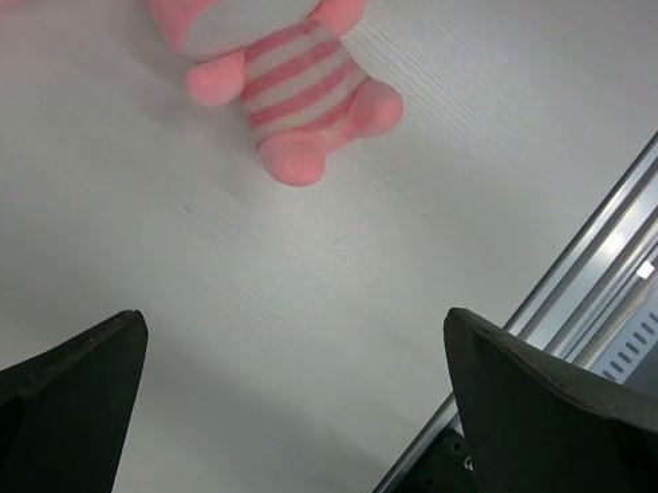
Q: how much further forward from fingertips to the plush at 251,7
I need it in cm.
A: 21.8 centimeters
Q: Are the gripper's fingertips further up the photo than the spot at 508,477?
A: yes
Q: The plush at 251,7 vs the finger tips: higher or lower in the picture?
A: higher
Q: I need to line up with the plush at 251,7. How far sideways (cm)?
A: 2.5 centimeters left
